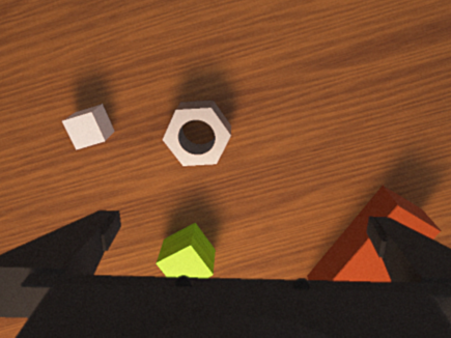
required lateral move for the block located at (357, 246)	right
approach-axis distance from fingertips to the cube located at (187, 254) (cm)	8.4
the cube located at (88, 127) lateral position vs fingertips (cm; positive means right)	-10.1
